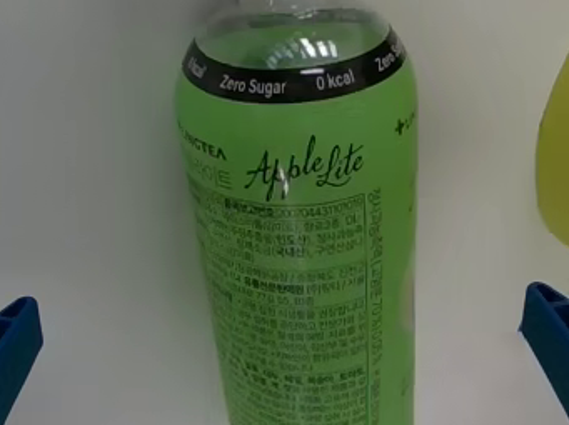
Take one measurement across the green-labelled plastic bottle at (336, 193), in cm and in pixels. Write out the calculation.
Physical size ≈ 5.8 cm
Endpoints: (195, 218), (417, 180)
Size in the image = √((417 - 195)² + (218 - 180)²) = 225 px
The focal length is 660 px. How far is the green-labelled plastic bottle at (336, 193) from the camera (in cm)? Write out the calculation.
Depth = focal length × physical size / size in the image = 660 × 5.8 / 225 = 17.0 cm
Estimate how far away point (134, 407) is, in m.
0.233
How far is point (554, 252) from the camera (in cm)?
32.0
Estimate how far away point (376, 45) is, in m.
0.152
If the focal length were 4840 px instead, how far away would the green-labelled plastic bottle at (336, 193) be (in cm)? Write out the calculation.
Depth = focal length × physical size / size in the image = 4840 × 5.8 / 225 = 124.8 cm
